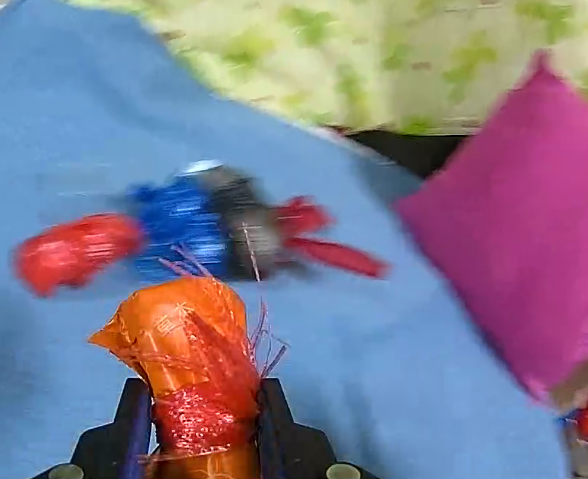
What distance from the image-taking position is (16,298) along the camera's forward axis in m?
0.289

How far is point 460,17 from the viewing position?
808 millimetres

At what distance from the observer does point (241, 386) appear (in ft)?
0.371

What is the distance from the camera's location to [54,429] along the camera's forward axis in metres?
0.240

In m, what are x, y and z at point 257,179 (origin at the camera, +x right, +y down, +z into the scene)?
(-0.047, -0.080, 0.593)

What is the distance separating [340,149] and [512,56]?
0.408m

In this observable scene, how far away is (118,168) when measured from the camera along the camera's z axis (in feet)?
1.515

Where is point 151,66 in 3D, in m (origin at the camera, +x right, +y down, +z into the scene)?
(-0.202, -0.263, 0.610)

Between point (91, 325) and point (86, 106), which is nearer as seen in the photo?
point (91, 325)

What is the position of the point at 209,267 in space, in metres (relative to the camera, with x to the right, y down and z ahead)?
(-0.073, 0.024, 0.385)

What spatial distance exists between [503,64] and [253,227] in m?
0.678

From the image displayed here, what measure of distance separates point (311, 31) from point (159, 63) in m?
0.419

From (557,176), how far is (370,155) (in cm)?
44.1

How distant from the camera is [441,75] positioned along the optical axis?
0.874 metres

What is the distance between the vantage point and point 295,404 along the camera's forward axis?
0.354 m

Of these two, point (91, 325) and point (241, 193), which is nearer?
point (91, 325)

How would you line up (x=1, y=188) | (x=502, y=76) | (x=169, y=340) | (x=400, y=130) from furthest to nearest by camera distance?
(x=400, y=130) → (x=502, y=76) → (x=1, y=188) → (x=169, y=340)

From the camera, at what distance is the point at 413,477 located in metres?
0.361

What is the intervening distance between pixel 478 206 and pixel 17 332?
58.9 cm

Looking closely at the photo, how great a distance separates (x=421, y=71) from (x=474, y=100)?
0.142 meters

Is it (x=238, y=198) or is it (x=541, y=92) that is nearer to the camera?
(x=238, y=198)

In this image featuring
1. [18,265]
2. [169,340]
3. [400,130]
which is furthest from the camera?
[400,130]

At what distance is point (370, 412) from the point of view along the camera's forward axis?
38.7cm
